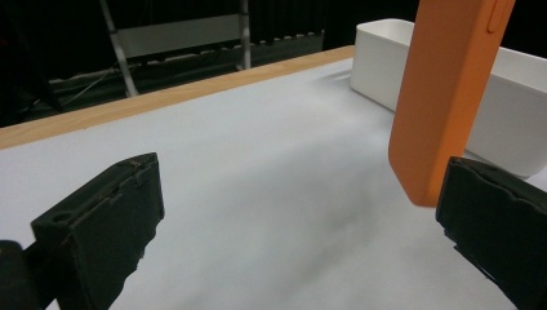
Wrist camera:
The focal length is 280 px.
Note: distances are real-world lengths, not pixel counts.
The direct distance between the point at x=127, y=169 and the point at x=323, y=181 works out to 24 centimetres.
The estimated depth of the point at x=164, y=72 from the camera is 197 centimetres.
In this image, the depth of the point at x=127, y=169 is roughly 8 centimetres.
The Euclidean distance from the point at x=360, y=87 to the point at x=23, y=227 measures 43 centimetres.
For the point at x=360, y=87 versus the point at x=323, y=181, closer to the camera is the point at x=323, y=181.
